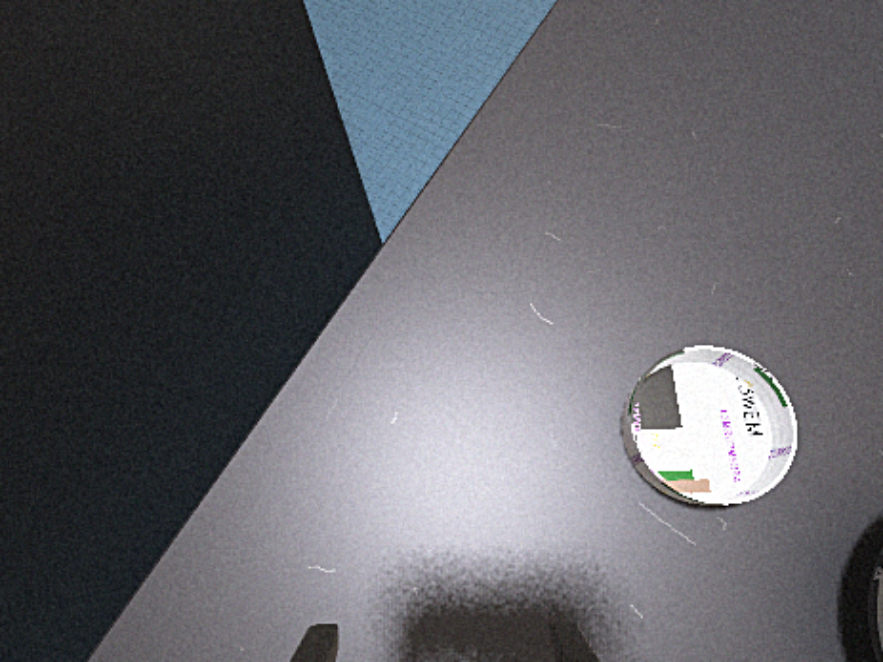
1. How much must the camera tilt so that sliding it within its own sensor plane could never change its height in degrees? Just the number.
19
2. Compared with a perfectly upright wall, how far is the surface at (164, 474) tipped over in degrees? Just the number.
0
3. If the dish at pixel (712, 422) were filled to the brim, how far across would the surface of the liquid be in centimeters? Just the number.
5.9
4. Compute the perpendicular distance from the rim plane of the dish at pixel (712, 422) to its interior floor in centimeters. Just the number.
1.6
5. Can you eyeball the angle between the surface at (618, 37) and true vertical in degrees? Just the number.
90
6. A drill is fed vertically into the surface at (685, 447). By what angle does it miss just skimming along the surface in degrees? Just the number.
90
